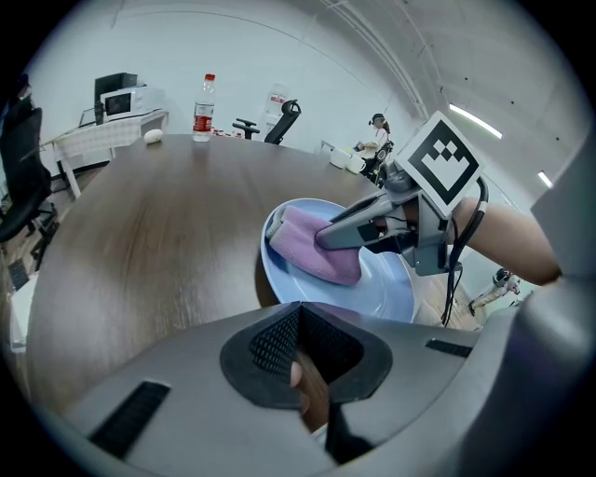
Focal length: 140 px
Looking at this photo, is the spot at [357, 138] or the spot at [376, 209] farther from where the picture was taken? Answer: The spot at [357, 138]
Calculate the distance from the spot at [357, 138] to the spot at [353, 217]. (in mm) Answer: 3725 millimetres
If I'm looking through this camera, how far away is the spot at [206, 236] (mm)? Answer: 166 millimetres
